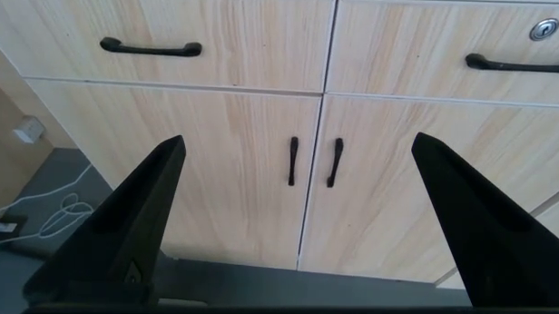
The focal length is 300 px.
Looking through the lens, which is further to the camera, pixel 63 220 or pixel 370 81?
pixel 63 220

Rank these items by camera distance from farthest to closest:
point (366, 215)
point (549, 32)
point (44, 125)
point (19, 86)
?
point (44, 125)
point (19, 86)
point (366, 215)
point (549, 32)

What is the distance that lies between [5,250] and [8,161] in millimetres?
378

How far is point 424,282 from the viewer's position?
1.076 meters

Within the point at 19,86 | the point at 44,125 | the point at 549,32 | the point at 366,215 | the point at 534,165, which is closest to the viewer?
the point at 549,32

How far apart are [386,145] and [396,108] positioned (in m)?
0.098

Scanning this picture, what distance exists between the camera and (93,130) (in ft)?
1.791

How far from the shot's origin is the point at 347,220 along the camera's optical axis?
802 millimetres

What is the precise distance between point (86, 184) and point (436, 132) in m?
1.379

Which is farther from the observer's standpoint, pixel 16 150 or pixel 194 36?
pixel 16 150

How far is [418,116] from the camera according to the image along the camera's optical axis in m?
0.482

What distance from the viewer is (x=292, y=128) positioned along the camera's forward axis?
1.649 ft

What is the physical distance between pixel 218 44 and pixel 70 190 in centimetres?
127.2

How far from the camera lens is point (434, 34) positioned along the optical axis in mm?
356

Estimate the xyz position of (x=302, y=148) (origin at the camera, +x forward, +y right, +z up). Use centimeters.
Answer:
(54.8, 4.2, 1.6)

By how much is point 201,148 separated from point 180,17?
0.267 meters

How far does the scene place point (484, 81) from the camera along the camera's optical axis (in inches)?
16.26

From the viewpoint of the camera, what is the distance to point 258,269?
111.1 centimetres

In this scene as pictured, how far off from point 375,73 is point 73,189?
1381 mm

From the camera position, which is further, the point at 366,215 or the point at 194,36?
the point at 366,215

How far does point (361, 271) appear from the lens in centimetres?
107.7

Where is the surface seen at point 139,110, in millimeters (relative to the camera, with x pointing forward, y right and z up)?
(486, -230, 77)

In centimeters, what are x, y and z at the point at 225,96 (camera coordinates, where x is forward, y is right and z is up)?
(44.7, -8.1, 9.0)
